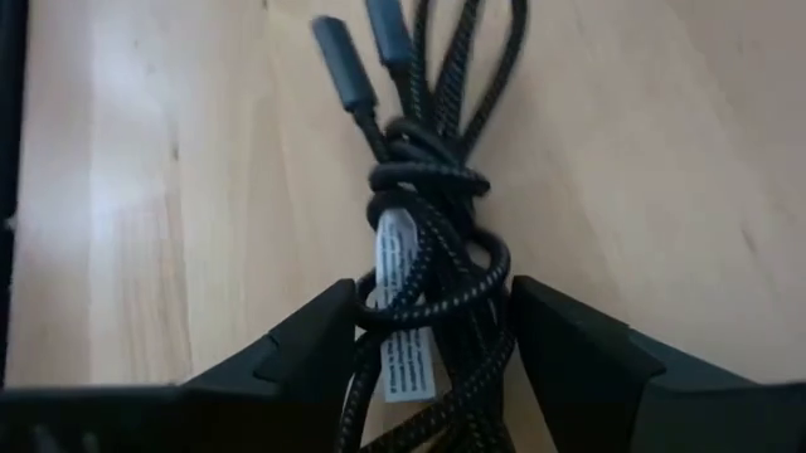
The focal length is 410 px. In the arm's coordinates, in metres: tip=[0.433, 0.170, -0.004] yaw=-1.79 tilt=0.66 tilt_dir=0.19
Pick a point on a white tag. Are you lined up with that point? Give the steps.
White tag: at (407, 365)
Spot straight below the gripper: (442, 297)
Error right in the image ≈ -0.007 m
Error up in the image ≈ -0.017 m
Image right, in the arm's axes = (cos(yaw), sin(yaw)) = (cos(-1.79), sin(-1.79)) = (-0.217, -0.976)
Image up, in the arm's axes = (-sin(yaw), cos(yaw)) = (0.976, -0.217)
Move = error right × image right + error up × image up = -0.007 × (-0.217, -0.976) + (-0.017) × (0.976, -0.217) = (-0.015, 0.011) m
New position = tip + move = (0.433, 0.170) + (-0.015, 0.011) = (0.418, 0.181) m
Length of the move = √((-0.015)² + 0.011²) = 0.019 m
Lined up (within 0.02 m)? 0.019 < 0.02, so yes
